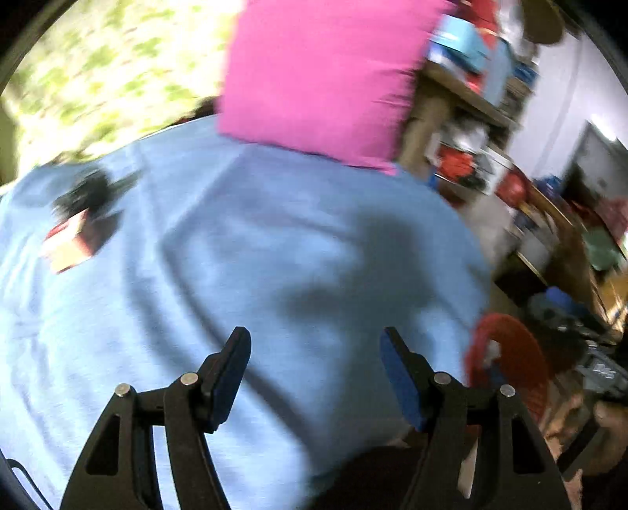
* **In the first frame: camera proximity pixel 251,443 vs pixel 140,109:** pixel 251,443
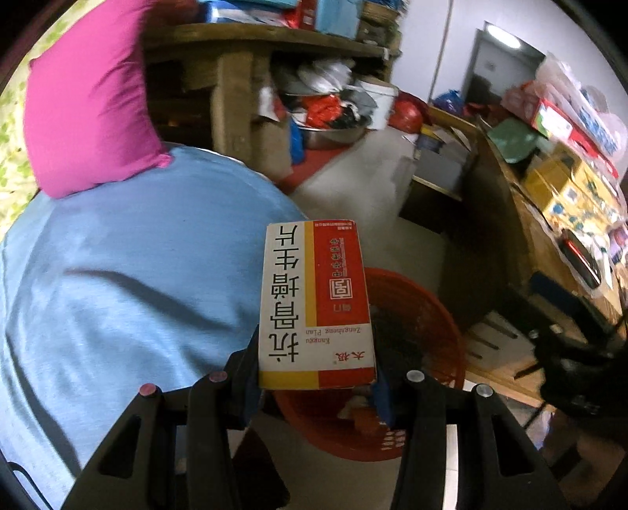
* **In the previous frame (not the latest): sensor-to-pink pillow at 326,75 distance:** 270 millimeters
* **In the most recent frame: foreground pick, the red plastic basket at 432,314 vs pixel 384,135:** the red plastic basket at 432,314
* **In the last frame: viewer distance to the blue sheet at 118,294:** 175 millimeters
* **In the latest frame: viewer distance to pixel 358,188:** 1025 millimeters
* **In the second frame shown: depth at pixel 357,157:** 1210 millimeters
